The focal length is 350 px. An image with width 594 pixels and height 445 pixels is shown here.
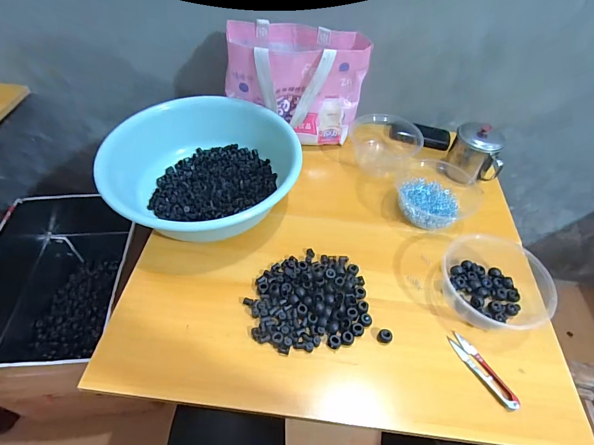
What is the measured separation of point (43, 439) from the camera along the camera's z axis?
32.79 inches

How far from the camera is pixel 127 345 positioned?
17.41 inches

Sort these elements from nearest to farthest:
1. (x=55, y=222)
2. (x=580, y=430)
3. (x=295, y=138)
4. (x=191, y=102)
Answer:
(x=580, y=430) < (x=295, y=138) < (x=191, y=102) < (x=55, y=222)

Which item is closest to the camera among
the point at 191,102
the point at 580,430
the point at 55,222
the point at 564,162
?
the point at 580,430

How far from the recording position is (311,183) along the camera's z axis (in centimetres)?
64.5

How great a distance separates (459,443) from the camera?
0.395 m

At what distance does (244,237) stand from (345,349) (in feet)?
0.755

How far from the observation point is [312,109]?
645 mm

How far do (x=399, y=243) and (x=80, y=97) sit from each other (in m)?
0.763

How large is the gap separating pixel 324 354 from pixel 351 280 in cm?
11.2

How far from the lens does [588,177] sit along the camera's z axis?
800 millimetres

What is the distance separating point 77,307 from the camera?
0.848 meters

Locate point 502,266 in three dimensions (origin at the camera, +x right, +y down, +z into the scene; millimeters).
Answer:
(310, 67, 528)

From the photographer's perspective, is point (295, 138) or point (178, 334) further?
point (295, 138)

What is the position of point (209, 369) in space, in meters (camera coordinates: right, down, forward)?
(-0.109, 0.182, 0.434)

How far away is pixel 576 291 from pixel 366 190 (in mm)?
863

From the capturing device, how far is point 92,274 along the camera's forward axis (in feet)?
3.082

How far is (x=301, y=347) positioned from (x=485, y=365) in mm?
234

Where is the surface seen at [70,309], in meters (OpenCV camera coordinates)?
(-0.544, 0.208, 0.842)

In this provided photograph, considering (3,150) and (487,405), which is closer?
(487,405)

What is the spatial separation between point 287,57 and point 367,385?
0.501 meters

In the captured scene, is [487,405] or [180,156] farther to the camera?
[180,156]

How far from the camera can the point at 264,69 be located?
56.8 cm
